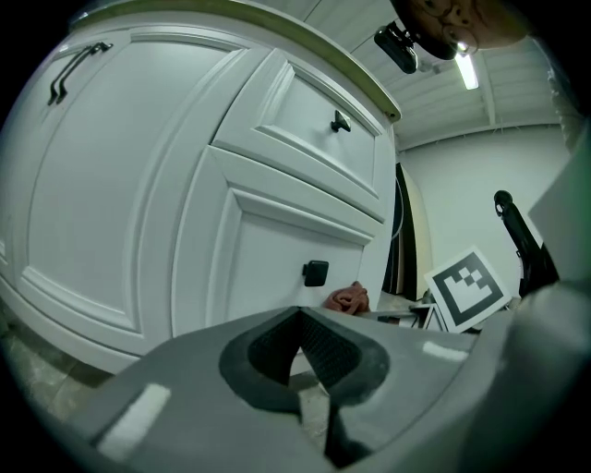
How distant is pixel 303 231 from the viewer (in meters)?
0.16

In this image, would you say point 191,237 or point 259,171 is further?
point 259,171

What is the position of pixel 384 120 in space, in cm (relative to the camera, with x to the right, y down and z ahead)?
(23.3, -31.1, 26.8)

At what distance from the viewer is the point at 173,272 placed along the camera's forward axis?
94 mm

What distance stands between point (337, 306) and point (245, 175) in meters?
0.19

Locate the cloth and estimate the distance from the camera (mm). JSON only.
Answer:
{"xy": [346, 298], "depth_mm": 182}

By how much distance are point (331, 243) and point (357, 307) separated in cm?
9.9

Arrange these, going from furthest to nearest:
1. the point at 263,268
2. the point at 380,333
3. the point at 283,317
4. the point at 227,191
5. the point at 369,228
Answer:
the point at 369,228 → the point at 263,268 → the point at 227,191 → the point at 283,317 → the point at 380,333

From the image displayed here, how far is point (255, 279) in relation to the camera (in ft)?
0.45

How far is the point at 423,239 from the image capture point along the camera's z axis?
1.49 m

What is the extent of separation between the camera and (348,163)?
0.20 metres

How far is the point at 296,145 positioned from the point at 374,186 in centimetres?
16.5

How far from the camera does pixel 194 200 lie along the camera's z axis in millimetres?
101

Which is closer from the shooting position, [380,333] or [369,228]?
[380,333]

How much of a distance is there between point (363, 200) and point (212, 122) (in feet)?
0.73

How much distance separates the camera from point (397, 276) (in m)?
1.39

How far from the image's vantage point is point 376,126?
0.748ft

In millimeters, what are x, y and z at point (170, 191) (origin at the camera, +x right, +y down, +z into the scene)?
(-107, -39, 91)
